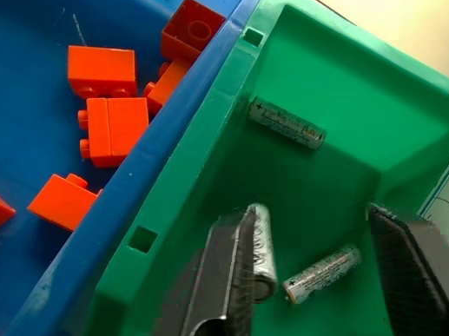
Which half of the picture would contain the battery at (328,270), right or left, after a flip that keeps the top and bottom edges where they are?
Left
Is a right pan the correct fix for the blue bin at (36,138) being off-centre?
No
